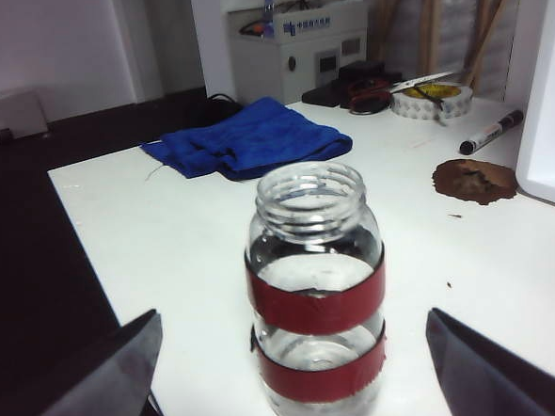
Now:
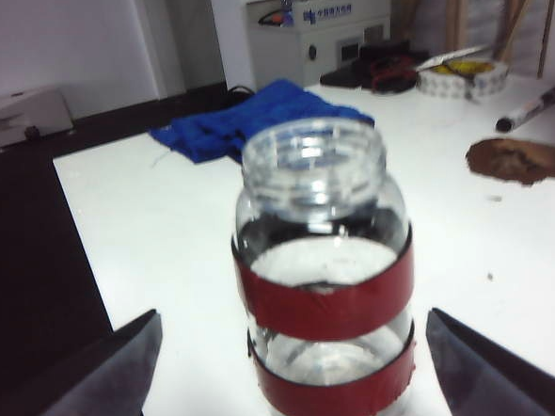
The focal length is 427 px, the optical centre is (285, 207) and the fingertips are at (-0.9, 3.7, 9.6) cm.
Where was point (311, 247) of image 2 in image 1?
[305, 261]
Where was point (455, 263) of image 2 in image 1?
[421, 273]
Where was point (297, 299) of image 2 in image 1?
[298, 302]
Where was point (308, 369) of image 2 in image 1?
[298, 360]
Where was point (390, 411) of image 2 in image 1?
[365, 393]
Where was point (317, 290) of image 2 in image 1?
[313, 295]
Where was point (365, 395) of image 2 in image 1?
[346, 379]
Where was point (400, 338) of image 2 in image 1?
[373, 334]
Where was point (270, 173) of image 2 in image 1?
[278, 206]
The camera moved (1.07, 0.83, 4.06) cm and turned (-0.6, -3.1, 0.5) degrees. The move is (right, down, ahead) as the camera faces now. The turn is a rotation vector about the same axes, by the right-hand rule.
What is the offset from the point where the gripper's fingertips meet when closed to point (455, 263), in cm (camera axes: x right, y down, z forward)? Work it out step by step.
In image 1: (421, 273)
Lens distortion: small
Without the rotation = (421, 273) rotated by (0.6, 3.1, -0.5) degrees = (447, 268)
Parallax in x = 447 - 455 = -8 px, too small to triangulate
Depth ~ 27.5 cm
Right of the camera = (x - centre x) * depth / focal length = (455 - 285) * 27.5 / 427 = 10.9 cm
Down from the camera = (y - centre y) * depth / focal length = (263 - 207) * 27.5 / 427 = 3.6 cm
Offset = (right, down, depth) - fingertips = (10.9, 3.6, 27.5) - (-0.9, 3.7, 9.6) = (11.8, -0.1, 17.9) cm
Between the fingers? no
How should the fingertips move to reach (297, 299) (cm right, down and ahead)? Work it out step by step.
In image 1: (298, 302)
Lens distortion: small
Without the rotation = (298, 302) rotated by (0.6, 3.1, -0.5) degrees = (322, 297)
Parallax in x = 322 - 297 = 25 px
Pixels from centre = 322 - 285 = 37 px
Depth = (focal length * move right - pixels from centre * move ahead) / parallax = (427 * 1.07 - 37 * 4.06) / 25 = (456.89 - 150.22) / 25 = 306.67 / 25 = 12.3 cm
Right of the camera = (x - centre x) * depth / focal length = (297 - 285) * 12.3 / 427 = 0.3 cm
Down from the camera = (y - centre y) * depth / focal length = (299 - 207) * 12.3 / 427 = 2.7 cm
Offset = (right, down, depth) - fingertips = (0.3, 2.7, 12.3) - (-0.9, 3.7, 9.6) = (1.2, -1.0, 2.7) cm
Between the fingers? no
